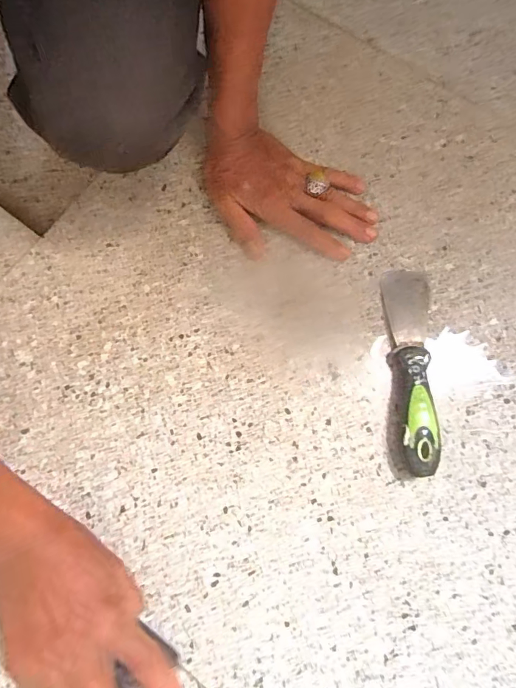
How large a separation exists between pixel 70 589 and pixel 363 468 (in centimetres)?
24.0

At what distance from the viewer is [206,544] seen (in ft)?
1.26

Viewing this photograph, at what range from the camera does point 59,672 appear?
300mm

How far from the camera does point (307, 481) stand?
39.1 centimetres

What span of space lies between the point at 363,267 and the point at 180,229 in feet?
0.62

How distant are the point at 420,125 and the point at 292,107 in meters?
0.14

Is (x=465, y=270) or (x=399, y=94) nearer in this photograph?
(x=465, y=270)

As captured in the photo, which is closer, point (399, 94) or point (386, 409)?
point (386, 409)

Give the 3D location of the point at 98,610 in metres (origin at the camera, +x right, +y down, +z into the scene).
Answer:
(-0.105, 0.174, 0.306)

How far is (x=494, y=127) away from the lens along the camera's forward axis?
1.484 feet

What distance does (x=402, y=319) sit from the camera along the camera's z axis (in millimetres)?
412

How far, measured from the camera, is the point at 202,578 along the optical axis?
379 millimetres

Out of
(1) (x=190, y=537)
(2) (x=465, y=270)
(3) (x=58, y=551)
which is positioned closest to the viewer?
(3) (x=58, y=551)

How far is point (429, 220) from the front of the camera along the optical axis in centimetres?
43.6

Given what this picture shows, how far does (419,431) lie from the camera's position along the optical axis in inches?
14.70

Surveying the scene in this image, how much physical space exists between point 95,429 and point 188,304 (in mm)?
140

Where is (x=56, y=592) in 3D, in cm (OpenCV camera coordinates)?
(-13.5, 16.4, 30.8)

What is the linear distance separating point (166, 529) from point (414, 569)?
20.8cm

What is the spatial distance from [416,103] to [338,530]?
0.45 meters

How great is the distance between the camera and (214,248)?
1.415 ft

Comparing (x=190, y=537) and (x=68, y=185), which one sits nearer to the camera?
(x=190, y=537)

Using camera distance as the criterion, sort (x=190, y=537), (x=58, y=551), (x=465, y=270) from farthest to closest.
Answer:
(x=465, y=270), (x=190, y=537), (x=58, y=551)

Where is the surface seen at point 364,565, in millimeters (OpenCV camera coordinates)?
(87, 181, 379)
